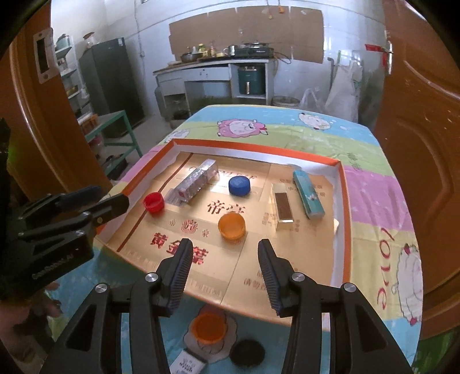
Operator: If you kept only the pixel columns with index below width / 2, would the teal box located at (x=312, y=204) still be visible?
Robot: No
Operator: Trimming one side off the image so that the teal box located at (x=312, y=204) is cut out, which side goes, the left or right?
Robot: Right
